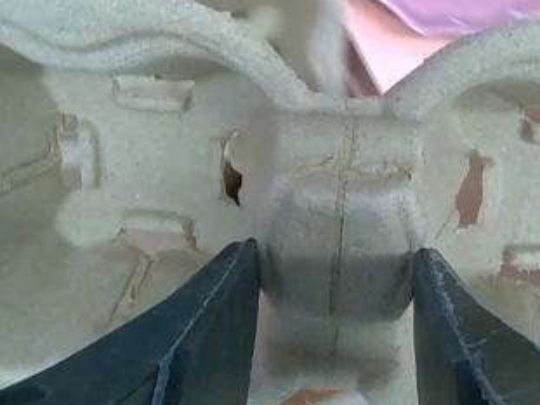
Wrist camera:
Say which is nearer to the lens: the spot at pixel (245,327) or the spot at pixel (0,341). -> spot at pixel (245,327)
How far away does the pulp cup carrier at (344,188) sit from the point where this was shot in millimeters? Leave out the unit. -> 137
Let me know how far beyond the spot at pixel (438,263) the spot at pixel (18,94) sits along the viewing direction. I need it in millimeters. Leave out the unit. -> 50
